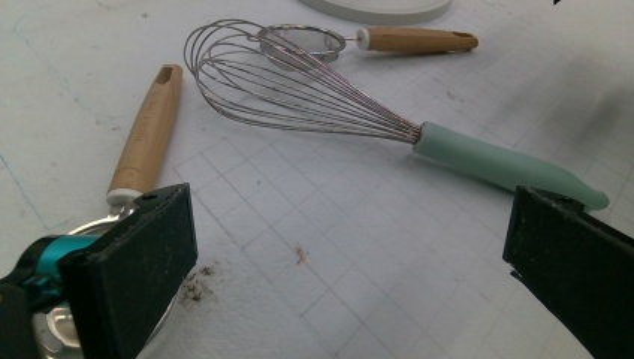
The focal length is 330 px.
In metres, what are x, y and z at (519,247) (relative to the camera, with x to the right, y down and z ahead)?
(0.057, 0.019, 0.091)

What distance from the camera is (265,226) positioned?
0.188 meters

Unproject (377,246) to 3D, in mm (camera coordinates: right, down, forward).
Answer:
(35, 38, 187)

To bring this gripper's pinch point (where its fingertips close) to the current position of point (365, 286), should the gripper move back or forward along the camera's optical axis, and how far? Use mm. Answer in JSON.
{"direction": "forward", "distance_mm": 59}

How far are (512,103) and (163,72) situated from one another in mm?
280

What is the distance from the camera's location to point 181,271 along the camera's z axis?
89mm

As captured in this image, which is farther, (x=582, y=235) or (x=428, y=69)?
(x=428, y=69)

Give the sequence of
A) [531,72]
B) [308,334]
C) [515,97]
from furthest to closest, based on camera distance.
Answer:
[531,72], [515,97], [308,334]

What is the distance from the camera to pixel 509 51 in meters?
0.321

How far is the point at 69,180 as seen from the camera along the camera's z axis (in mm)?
193

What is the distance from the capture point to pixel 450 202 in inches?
8.23

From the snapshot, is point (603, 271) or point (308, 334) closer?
point (603, 271)

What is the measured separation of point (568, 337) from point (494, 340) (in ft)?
0.138

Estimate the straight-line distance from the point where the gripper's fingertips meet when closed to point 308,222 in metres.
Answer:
0.082

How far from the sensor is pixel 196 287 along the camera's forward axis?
0.540 ft

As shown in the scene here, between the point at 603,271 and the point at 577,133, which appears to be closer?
the point at 603,271

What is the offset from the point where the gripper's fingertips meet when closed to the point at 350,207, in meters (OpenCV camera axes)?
(0.011, 0.010, 0.087)

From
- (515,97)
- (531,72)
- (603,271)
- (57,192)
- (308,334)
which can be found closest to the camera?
(603,271)

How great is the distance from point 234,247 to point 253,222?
0.72 inches

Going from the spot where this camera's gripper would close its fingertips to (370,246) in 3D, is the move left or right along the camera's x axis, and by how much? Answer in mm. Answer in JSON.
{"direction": "right", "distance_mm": 21}

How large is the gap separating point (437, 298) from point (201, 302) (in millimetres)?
122

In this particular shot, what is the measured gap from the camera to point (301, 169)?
0.213 meters

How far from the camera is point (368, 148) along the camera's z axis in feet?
0.750

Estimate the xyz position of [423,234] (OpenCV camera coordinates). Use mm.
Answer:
(64, 33, 194)

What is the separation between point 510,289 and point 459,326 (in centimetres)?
4.0

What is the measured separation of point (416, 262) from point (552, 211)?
111mm

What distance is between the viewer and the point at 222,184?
20.1cm
